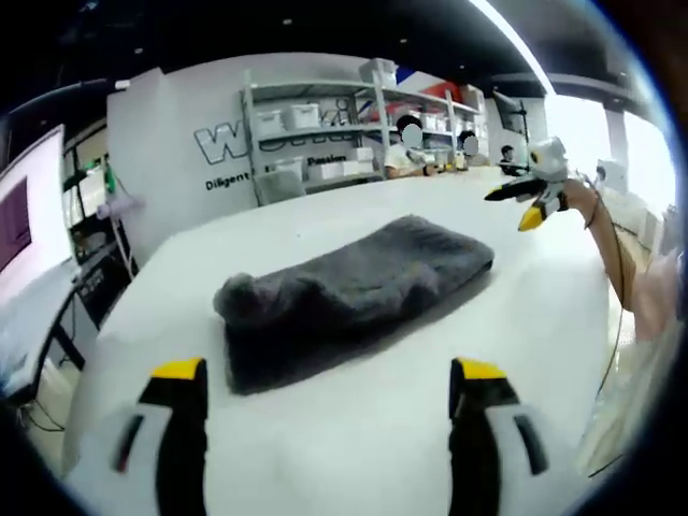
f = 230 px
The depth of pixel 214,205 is 2.244 m.
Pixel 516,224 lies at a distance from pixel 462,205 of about 0.206 m.
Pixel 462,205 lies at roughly 0.613 m from the camera.
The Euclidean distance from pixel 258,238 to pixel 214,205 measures 2.136 m.
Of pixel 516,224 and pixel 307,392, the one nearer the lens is pixel 307,392.
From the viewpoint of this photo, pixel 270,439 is 0.122 m away.
